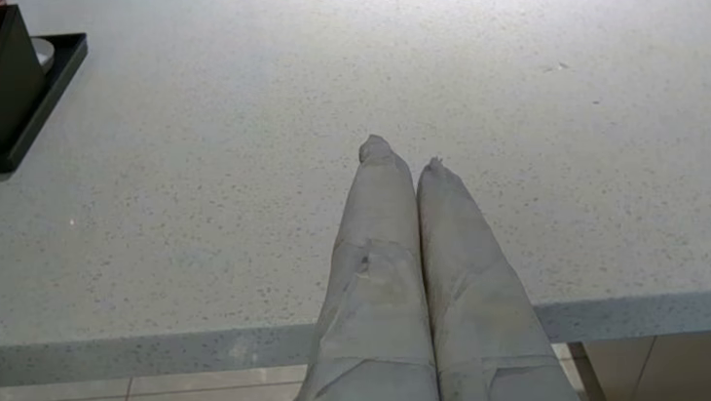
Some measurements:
### Of the spot at (x=228, y=183) and the tray at (x=46, y=91), which has the smaller depth?
The spot at (x=228, y=183)

### Of the spot at (x=144, y=4) and the spot at (x=181, y=310), which has the smaller depth?
The spot at (x=181, y=310)

### Of the spot at (x=705, y=255) and the spot at (x=624, y=374), which has the smaller depth?
The spot at (x=705, y=255)

### camera to the spot at (x=679, y=252) distance pls
[inches]
Approximately 15.4 in

### Give me the range from the camera to the spot at (x=149, y=246). [inches]
Approximately 16.5 in

### How far do you reckon the spot at (x=679, y=252) is from the tray at (x=46, y=91)? [inches]
Approximately 21.1 in

### What is the distance between the spot at (x=149, y=246) and the spot at (x=181, y=310), measured point to point? [inches]
Approximately 2.7 in

